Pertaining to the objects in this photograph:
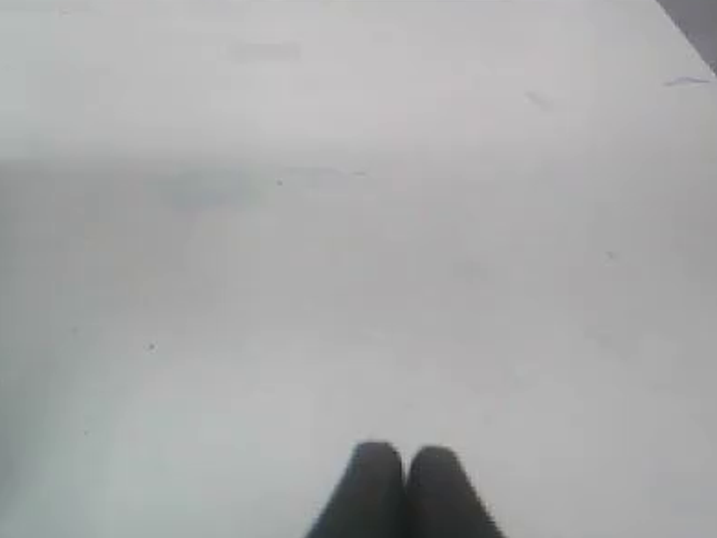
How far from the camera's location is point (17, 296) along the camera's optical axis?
0.411 m

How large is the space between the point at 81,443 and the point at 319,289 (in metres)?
0.123

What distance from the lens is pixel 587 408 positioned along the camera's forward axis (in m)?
0.342

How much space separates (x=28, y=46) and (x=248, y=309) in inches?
13.86

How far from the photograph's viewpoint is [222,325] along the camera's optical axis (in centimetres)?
39.0

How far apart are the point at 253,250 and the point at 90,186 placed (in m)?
0.111

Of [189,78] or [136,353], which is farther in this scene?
[189,78]

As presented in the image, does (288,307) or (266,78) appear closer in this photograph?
(288,307)

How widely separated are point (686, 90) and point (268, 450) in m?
0.381

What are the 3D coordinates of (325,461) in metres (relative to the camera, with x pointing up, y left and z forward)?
(-0.069, 0.012, 0.326)

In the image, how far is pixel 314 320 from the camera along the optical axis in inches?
15.40

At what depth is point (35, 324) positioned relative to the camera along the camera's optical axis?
0.395 meters

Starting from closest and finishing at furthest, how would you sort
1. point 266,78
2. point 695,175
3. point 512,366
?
point 512,366
point 695,175
point 266,78

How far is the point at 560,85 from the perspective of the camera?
578mm

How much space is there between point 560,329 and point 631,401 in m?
0.048

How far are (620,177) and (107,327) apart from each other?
274 millimetres

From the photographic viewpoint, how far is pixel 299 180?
1.601ft

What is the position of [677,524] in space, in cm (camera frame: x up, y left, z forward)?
(-8.5, -10.6, 29.7)

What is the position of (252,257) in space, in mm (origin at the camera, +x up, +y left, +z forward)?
(5, 50, 431)

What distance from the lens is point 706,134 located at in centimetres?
51.8

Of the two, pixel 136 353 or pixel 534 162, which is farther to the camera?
pixel 534 162

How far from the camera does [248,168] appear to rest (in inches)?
19.70

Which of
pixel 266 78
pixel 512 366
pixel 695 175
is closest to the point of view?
pixel 512 366
